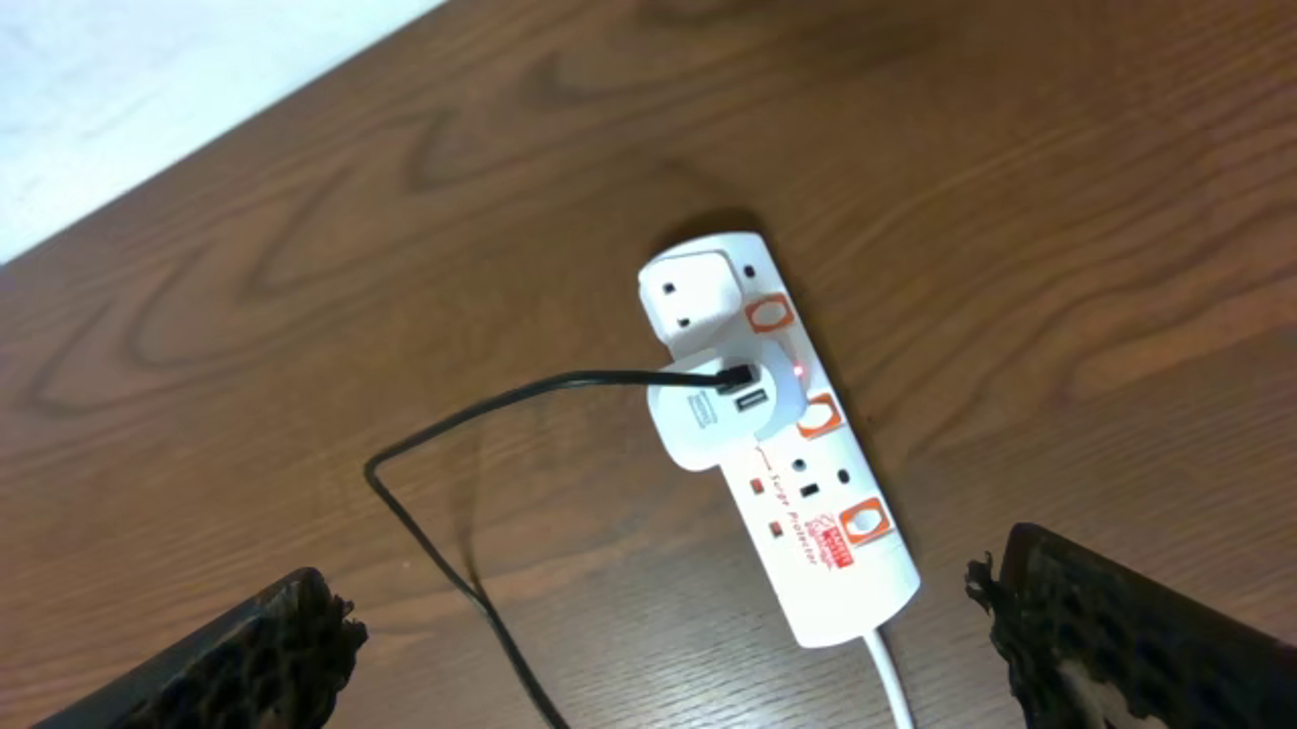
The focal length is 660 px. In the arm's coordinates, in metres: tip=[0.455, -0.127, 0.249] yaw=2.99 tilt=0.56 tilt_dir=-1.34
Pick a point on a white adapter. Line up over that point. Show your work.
White adapter: at (781, 444)
Spot straight below the gripper: (752, 474)
Offset right in the image ≈ 0.014 m
Offset up in the image ≈ 0.015 m
Image right, in the arm's axes = (cos(yaw), sin(yaw)) = (cos(2.99), sin(2.99)) = (-0.989, 0.151)
Image up, in the arm's axes = (-sin(yaw), cos(yaw)) = (-0.151, -0.989)
Move = offset right · image right + offset up · image up = 0.014 · (-0.989, 0.151) + 0.015 · (-0.151, -0.989) = (-0.016, -0.013) m
New position = tip + move = (0.455, -0.127) + (-0.016, -0.013) = (0.439, -0.140) m
Distance to move = √((-0.016)² + (-0.013)²) = 0.021 m
Lined up to begin with (within 0.02 m)? 0.021 ≥ 0.02, so no
